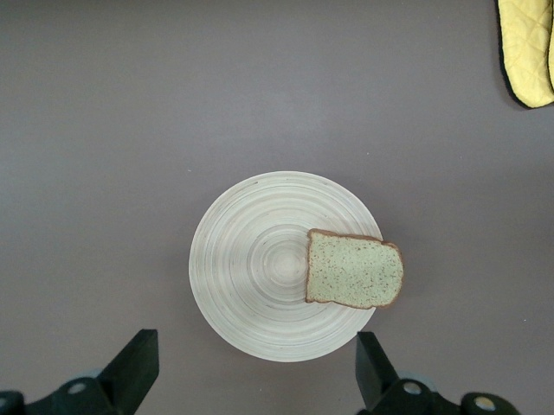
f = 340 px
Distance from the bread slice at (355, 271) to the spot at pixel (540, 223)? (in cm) 31.6 cm.
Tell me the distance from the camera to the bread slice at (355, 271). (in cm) 49.9 cm.
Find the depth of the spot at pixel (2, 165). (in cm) 52.8 cm.
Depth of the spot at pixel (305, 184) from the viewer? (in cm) 49.9 cm.
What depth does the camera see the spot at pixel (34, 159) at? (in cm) 52.7 cm.
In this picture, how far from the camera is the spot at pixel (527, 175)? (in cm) 52.7 cm.
